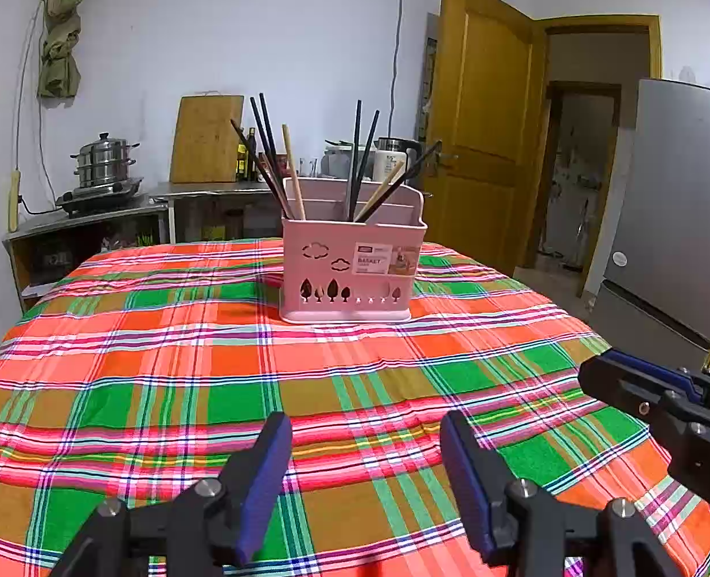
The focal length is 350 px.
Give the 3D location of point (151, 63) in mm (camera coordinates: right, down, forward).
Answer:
(-964, -1109, 1224)

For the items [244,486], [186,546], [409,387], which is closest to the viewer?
[186,546]

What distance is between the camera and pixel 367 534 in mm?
153

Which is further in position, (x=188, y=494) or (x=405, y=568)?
(x=405, y=568)

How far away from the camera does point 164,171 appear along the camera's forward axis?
4.809 feet

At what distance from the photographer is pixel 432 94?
1.487m

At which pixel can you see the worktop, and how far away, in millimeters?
(151, 393), 233 millimeters

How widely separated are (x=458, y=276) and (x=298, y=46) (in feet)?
5.252

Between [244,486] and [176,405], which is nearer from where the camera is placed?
[244,486]

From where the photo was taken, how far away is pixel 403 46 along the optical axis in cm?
164.9

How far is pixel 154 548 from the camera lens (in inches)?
2.09

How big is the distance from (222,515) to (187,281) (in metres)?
0.416

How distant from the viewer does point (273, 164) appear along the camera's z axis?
315 millimetres

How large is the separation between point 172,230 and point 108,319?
995 mm

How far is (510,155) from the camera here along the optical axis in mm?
1781

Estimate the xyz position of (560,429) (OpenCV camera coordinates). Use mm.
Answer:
(165, 109, 231)

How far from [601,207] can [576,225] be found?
123.9 cm

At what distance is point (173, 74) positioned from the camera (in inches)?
51.06
